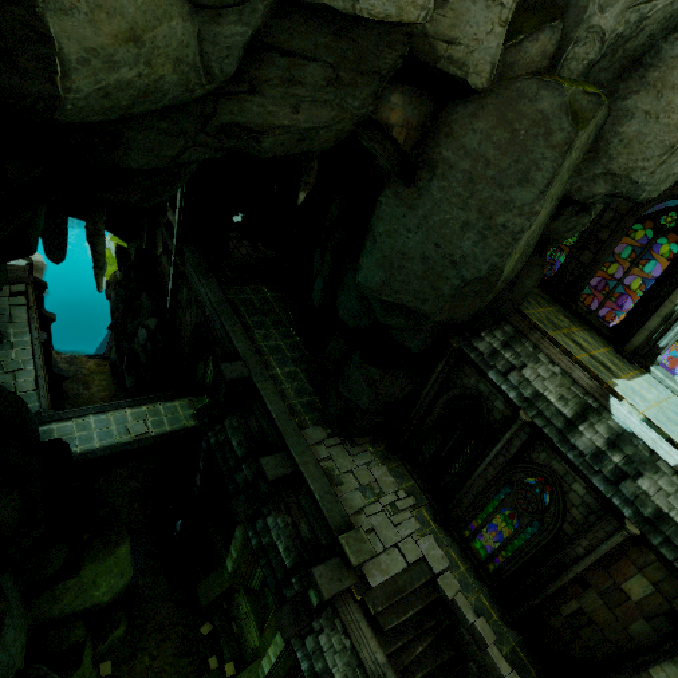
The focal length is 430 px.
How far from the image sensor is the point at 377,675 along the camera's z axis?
11.7 meters

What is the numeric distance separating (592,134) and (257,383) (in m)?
13.3

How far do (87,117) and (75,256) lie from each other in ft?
147

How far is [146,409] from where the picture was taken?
2389 cm

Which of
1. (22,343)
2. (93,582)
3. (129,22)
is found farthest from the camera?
(22,343)

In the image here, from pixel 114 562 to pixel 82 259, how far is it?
111 feet

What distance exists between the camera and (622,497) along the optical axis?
33.5 feet

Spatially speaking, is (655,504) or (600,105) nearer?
(600,105)

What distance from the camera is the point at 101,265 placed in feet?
29.1

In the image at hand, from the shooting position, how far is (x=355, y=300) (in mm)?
14096

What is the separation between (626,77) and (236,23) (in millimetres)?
8080

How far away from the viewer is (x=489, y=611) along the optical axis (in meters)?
13.3

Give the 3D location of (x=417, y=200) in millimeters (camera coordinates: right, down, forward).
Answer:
(1921, -3325, 10144)

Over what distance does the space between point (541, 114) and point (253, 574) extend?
18.5 m

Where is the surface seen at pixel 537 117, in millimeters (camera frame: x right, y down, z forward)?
(4037, -4468, 8329)

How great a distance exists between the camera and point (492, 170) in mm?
8991

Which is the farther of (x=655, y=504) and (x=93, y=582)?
(x=93, y=582)

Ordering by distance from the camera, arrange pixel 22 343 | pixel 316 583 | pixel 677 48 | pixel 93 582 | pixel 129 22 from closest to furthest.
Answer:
pixel 129 22 → pixel 677 48 → pixel 316 583 → pixel 93 582 → pixel 22 343

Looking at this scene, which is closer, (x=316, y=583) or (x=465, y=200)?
(x=465, y=200)

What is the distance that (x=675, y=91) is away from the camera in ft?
26.8

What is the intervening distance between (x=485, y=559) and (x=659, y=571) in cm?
552

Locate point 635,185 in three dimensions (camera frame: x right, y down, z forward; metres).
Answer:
(6.70, -3.45, 9.14)

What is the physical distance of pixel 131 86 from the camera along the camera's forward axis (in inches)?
175
